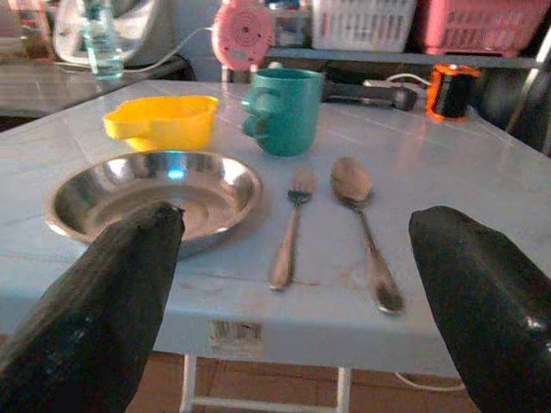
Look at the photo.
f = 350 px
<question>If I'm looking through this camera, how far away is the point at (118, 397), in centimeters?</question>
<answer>Approximately 6.5 cm</answer>
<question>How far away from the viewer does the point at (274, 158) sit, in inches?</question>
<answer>Approximately 16.5 in</answer>
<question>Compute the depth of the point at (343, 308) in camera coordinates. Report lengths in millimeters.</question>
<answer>Approximately 210 mm</answer>
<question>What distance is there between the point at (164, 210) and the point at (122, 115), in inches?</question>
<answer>Approximately 13.0 in</answer>
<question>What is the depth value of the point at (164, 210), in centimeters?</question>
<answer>Approximately 9.1 cm</answer>
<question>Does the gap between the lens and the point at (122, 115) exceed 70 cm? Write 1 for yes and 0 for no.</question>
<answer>0</answer>
